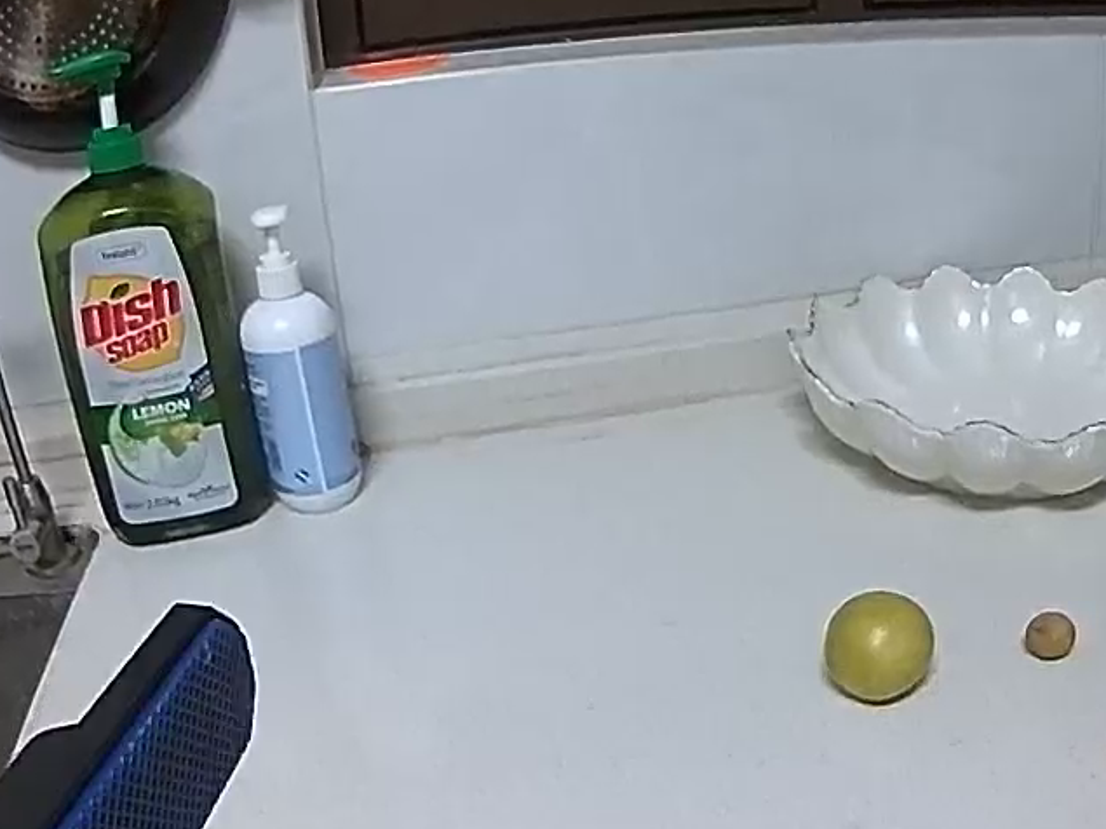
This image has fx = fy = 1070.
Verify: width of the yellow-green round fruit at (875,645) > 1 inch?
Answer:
yes
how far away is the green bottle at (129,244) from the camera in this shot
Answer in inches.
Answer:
21 inches
